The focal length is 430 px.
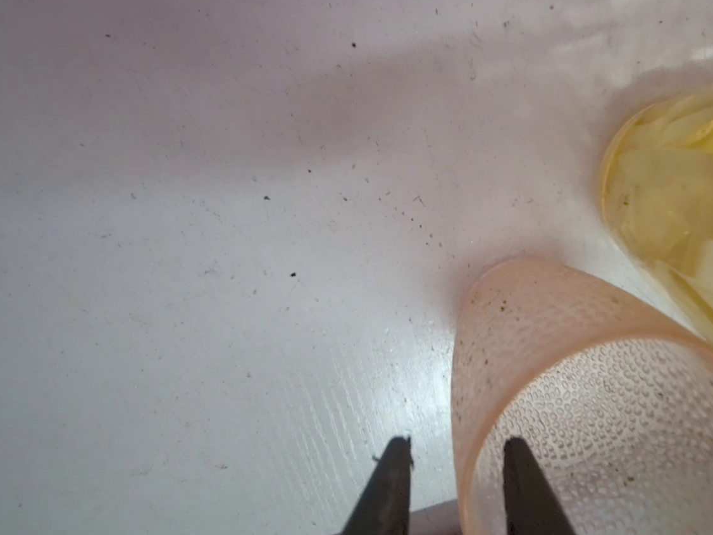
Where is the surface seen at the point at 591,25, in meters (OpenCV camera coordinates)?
(0.080, -0.078, 0.125)

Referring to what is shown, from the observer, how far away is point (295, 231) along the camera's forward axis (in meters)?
0.158

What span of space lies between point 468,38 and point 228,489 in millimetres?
187

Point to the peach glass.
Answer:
[602,429]

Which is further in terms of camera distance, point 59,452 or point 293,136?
point 59,452

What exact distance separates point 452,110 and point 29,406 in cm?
17.9

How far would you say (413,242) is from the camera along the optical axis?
155 mm

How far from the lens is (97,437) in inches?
7.48

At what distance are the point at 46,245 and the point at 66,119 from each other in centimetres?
4.0

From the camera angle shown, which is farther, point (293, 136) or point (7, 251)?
point (7, 251)

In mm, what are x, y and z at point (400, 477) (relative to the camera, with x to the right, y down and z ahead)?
(9, 37, 85)

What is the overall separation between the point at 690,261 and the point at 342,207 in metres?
0.108

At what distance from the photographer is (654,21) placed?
0.122 meters

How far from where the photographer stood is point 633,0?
121mm

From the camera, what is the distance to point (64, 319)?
0.175 m

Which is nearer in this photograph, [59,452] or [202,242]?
[202,242]

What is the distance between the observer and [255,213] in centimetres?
15.7

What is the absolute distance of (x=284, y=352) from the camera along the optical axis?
17.4 cm
